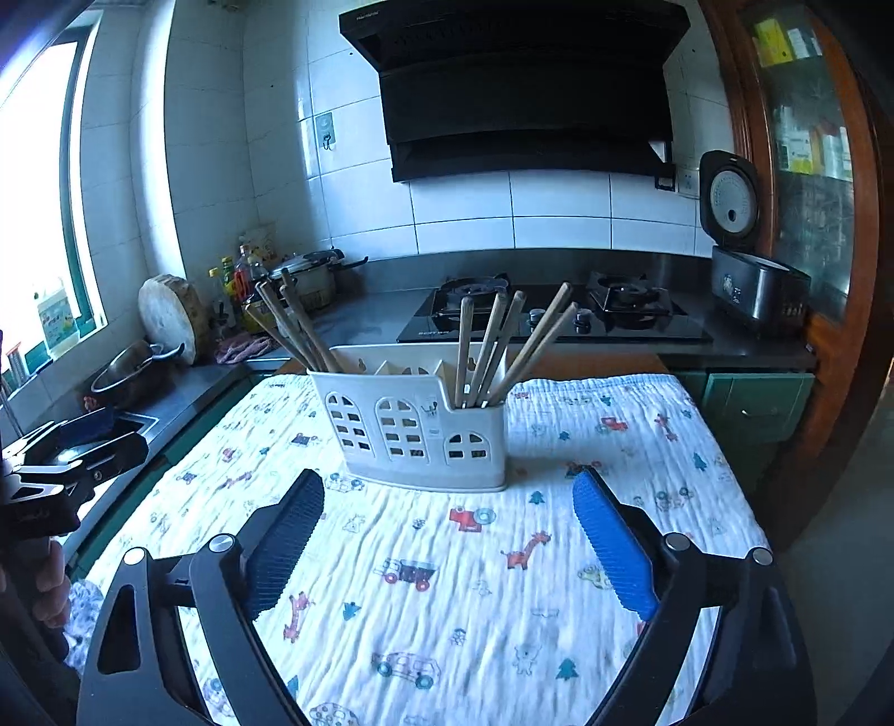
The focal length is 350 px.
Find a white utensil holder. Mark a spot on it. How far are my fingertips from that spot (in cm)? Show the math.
Where the fingertips would meet: pixel (448, 475), depth ~ 12.9 cm
White utensil holder: pixel (398, 427), depth ~ 33.0 cm
Forward = object depth - fingertip depth = 33.0 - 12.9 = 20.1 cm
Right of the fingertips ~ -4.6 cm
Down from the fingertips ~ 0.9 cm
Straight-line distance = sqrt(forward**2 + right**2 + down**2) = sqrt(20.1**2 + (-4.6)**2 + 0.9**2) = 20.6 cm
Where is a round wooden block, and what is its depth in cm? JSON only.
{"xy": [172, 311], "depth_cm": 73.5}
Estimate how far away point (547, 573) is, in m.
0.254
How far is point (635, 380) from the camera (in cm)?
49.7
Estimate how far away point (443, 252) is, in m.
1.106
